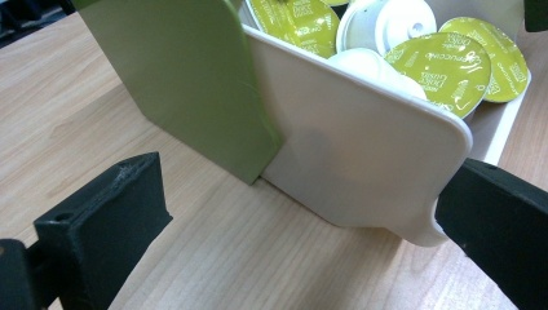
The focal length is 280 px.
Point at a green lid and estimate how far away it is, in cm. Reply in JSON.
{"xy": [442, 60], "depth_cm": 13.3}
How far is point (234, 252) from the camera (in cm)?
16.7
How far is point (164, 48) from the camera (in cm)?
13.0
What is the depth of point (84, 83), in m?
0.275
